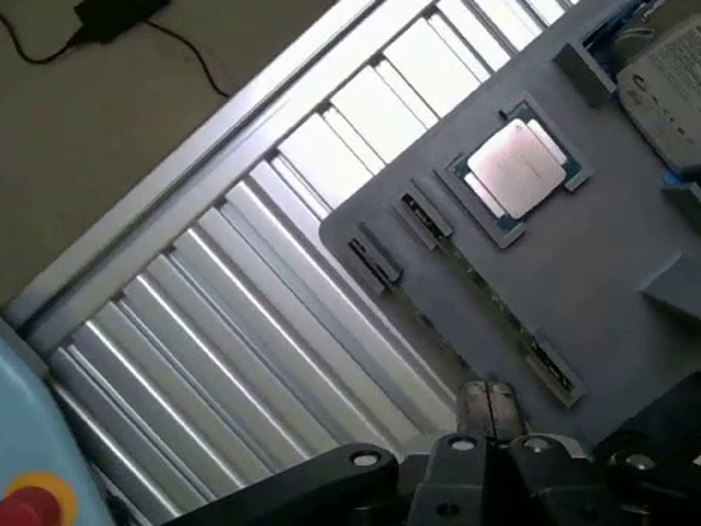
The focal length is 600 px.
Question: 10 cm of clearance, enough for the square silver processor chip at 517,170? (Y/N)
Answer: Y

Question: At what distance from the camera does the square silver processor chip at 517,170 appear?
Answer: 12.3 in

